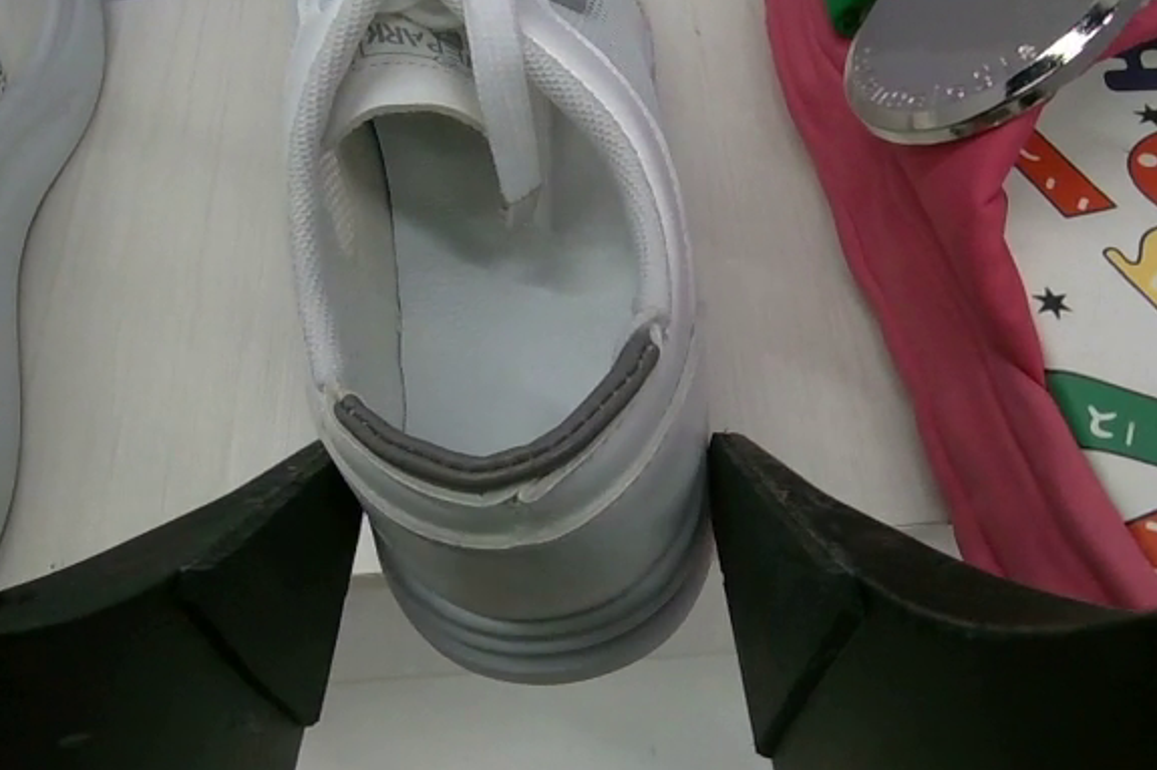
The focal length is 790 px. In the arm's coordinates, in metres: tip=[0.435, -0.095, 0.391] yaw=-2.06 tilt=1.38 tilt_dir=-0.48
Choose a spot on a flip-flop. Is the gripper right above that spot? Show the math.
Flip-flop: pixel (1025, 250)
Spot straight below the gripper: (536, 448)
Error right in the image ≈ 0.092 m
Error up in the image ≈ 0.031 m
Image right, in the arm's axes = (cos(yaw), sin(yaw)) = (cos(-2.06), sin(-2.06)) = (-0.470, -0.883)
Image up, in the arm's axes = (-sin(yaw), cos(yaw)) = (0.883, -0.470)
Move = error right * image right + error up * image up = 0.092 * (-0.470, -0.883) + 0.031 * (0.883, -0.470) = (-0.016, -0.096) m
Goal = tip + move = (0.435, -0.095) + (-0.016, -0.096) = (0.419, -0.191) m
Length of the move = sqrt((-0.016)^2 + (-0.096)^2) = 0.097 m
Lined up (within 0.02 m)? 0.097 >= 0.02, so no
